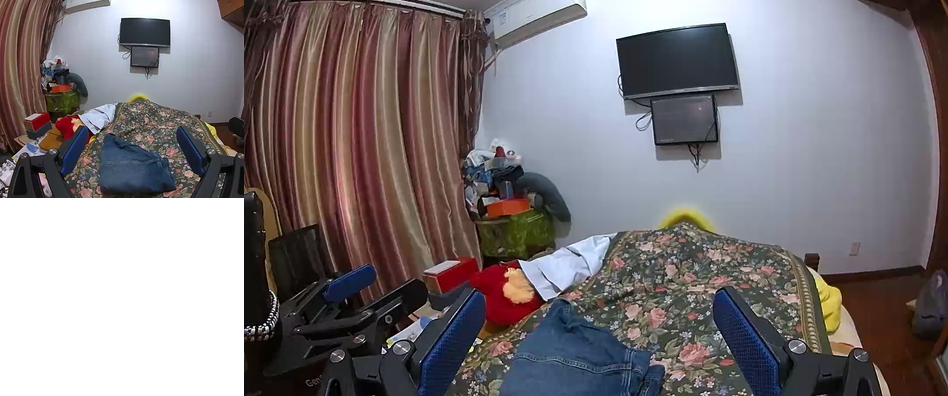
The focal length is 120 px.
The distance between the camera and the red box at (37, 123) comes out to 36.2 inches.
Measured from the camera, the spot at (143, 176) is 12.8 inches away.
Taking depth into account, the red box at (37, 123) and the floral bedspread at (162, 124) are 43.9 inches apart.
